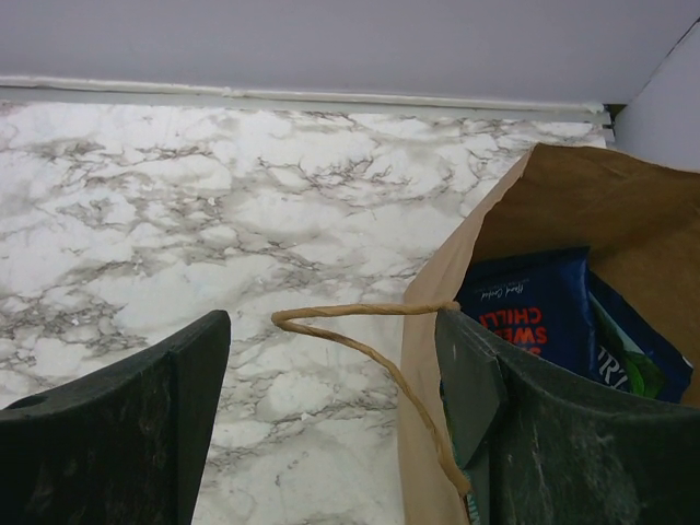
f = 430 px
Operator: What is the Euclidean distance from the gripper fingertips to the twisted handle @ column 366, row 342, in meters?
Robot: approx. 0.332 m
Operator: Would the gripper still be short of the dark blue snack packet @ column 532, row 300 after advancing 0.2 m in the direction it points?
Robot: no
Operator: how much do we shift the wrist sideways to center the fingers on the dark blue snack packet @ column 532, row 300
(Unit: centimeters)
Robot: right by 15.7 cm
